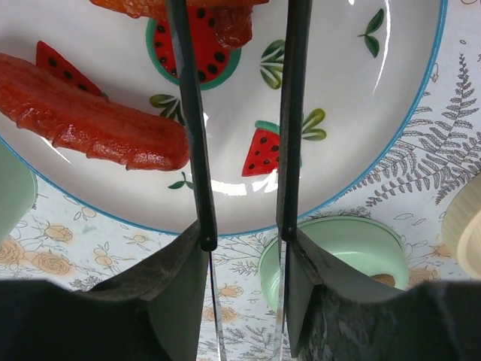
<question>Would the fruit-printed plate at <374, 37> be too far away for the gripper fingertips to reach if they can move at most 200 millimeters in a straight line?</question>
<answer>no</answer>
<question>Moving the fruit-printed plate at <374, 37> toward the food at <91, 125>: is that a move to the left or to the right in this view?</question>
<answer>left</answer>
<question>Up or down in the image: which way must the food move to reach the fruit-printed plate at <374, 37>?</question>
<answer>up</answer>
